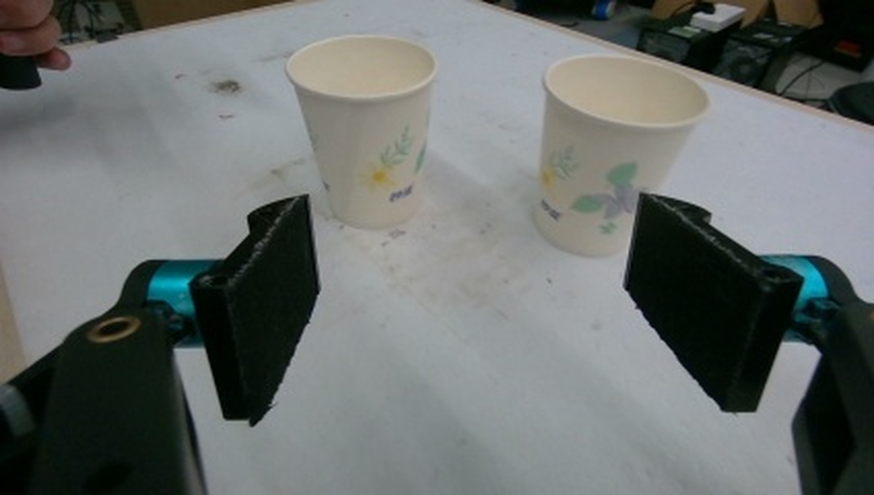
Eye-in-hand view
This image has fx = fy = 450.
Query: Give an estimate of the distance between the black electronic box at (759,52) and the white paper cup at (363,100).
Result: 170.1cm
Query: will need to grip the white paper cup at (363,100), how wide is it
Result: 5.6cm
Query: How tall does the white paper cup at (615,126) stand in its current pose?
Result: 7.9cm
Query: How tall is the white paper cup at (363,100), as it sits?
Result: 8.0cm
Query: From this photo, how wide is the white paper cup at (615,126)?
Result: 5.6cm
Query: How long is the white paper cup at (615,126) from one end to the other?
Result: 9.7cm
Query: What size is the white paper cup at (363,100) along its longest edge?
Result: 9.8cm
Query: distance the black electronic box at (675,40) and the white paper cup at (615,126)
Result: 150.5cm
